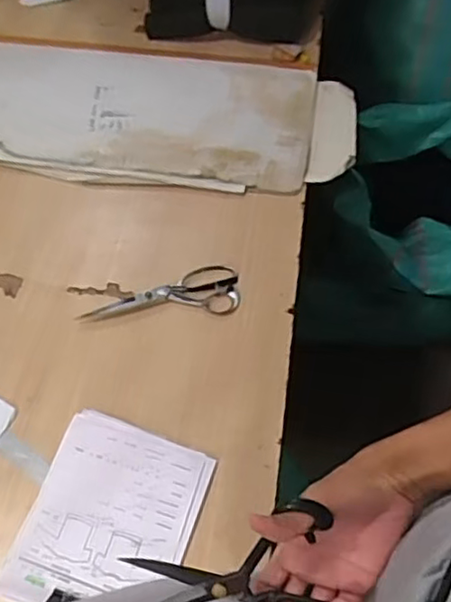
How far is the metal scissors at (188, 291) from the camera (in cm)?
85.8
